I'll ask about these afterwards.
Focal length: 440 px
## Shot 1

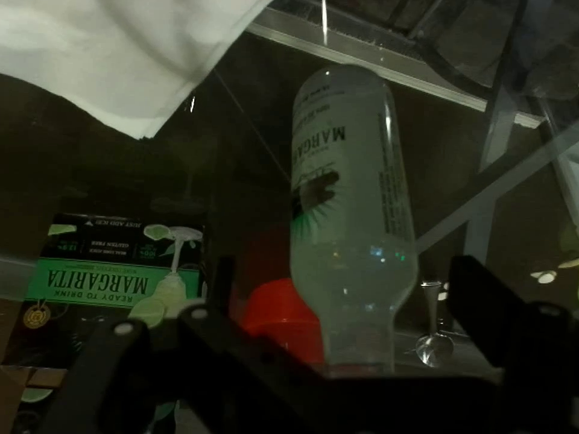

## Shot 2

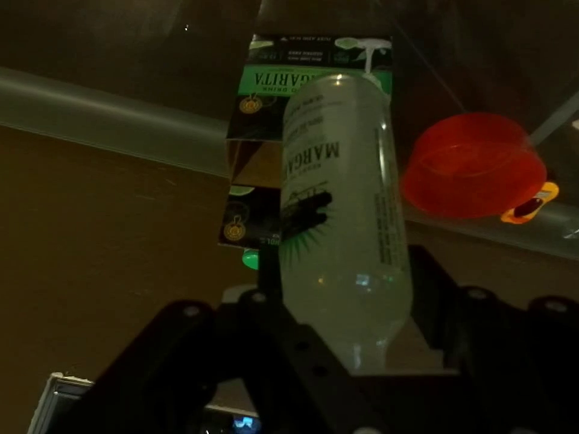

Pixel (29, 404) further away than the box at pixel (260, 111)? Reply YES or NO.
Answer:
YES
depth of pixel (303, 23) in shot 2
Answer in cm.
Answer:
About 35.4 cm
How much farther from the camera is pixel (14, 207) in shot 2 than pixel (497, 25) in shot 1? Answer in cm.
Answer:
29.2 cm
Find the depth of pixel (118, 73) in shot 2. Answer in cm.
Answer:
About 43.5 cm
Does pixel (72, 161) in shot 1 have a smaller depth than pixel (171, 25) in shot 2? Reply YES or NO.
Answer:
YES
